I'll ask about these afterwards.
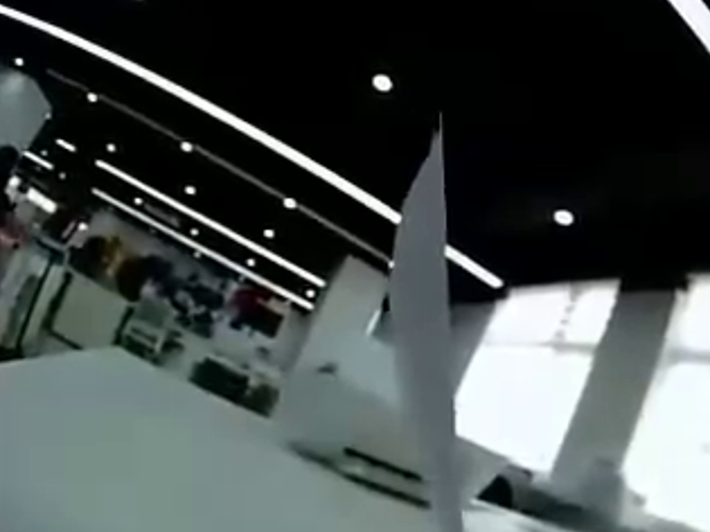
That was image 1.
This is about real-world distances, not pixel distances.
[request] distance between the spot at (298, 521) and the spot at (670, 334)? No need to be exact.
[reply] Around 11 feet.
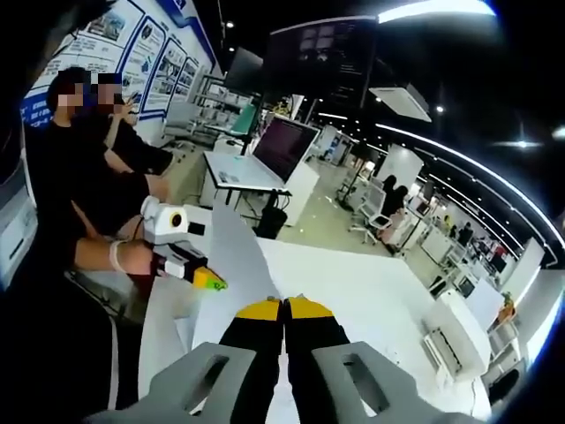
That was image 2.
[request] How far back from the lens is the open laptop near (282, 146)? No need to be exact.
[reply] Around 2 feet.
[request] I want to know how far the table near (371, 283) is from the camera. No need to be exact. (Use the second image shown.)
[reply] Around 2 feet.
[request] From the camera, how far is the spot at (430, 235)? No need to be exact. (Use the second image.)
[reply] Around 14 feet.
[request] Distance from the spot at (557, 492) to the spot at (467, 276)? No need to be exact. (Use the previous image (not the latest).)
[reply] Around 11 feet.
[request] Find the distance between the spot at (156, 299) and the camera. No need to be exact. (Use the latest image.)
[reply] Around 1 foot.
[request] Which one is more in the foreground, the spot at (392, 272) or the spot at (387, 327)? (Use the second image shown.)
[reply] The spot at (387, 327).
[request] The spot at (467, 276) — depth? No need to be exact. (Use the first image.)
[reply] Around 18 feet.
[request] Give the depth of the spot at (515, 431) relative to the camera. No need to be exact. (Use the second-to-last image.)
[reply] Around 12 feet.
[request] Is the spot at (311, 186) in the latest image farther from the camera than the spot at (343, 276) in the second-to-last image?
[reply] No.
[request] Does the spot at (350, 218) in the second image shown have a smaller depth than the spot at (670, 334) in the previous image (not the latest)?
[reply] No.
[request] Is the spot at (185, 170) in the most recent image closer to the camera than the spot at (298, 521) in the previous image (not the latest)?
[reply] No.
